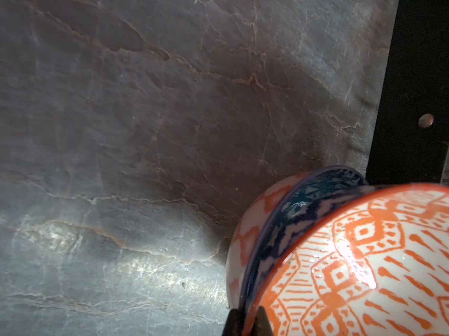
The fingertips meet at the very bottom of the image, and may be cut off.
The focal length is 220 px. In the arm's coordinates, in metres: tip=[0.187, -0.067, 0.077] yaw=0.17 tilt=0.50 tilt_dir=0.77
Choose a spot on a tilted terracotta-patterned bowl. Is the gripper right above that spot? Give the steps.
Tilted terracotta-patterned bowl: at (376, 289)
Spot straight below the gripper: (202, 252)
Offset right in the image ≈ 0.100 m
Offset up in the image ≈ -0.017 m
Image right, in the arm's axes = (cos(yaw), sin(yaw)) = (cos(0.17), sin(0.17)) = (0.986, 0.169)
Image up, in the arm's axes = (-sin(yaw), cos(yaw)) = (-0.169, 0.986)
Move = offset right × image right + offset up × image up = 0.100 × (0.986, 0.169) + (-0.017) × (-0.169, 0.986) = (0.101, 0.000) m
Goal = tip + move = (0.187, -0.067) + (0.101, 0.000) = (0.288, -0.067) m
Distance to move = √(0.101² + 0.000²) = 0.101 m
Lined up (within 0.02 m)? 0.101 ≥ 0.02, so no
